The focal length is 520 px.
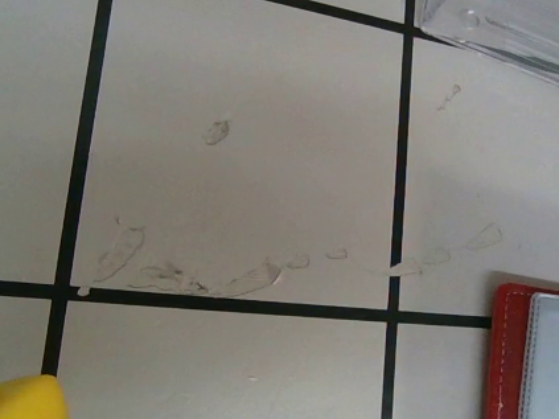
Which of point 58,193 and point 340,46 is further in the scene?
point 340,46

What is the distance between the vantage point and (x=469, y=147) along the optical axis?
0.183m

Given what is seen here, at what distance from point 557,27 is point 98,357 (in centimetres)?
20.2

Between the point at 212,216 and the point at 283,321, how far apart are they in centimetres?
3.9

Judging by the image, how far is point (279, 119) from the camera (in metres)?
0.167

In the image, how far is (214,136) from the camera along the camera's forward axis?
0.161 metres

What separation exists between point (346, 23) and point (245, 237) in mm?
81

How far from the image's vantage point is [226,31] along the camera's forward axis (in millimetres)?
166

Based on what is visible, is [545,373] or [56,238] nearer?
[56,238]

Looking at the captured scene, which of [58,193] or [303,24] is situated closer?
[58,193]

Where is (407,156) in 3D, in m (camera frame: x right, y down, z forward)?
(0.044, -0.018, 0.176)

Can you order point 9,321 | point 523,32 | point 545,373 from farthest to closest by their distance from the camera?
point 523,32, point 545,373, point 9,321

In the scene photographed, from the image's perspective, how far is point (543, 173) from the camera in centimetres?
18.9

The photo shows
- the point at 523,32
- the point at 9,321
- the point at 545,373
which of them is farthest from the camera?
the point at 523,32

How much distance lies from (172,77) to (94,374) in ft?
0.289

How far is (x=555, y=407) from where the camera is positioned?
0.548 ft

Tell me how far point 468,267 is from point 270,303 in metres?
0.071

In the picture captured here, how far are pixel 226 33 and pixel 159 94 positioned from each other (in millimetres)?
29

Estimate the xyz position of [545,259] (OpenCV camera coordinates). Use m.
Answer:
(0.097, 0.018, 0.185)

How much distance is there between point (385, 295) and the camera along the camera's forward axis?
16.8 centimetres

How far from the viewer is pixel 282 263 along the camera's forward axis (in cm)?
16.1

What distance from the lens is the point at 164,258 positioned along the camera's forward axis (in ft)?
0.502

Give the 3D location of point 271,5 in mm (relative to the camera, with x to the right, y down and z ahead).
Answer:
(-2, -66, 171)
